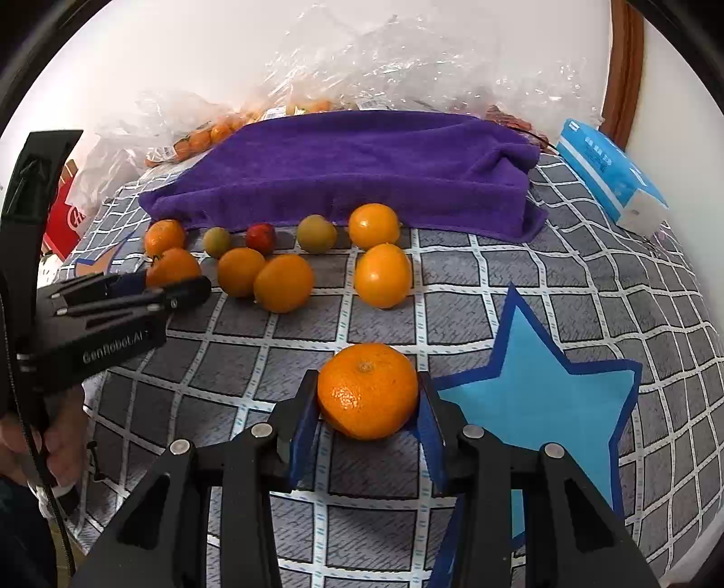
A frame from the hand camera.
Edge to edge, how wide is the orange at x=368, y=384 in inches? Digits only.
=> 1.5
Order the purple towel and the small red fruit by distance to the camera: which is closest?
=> small red fruit
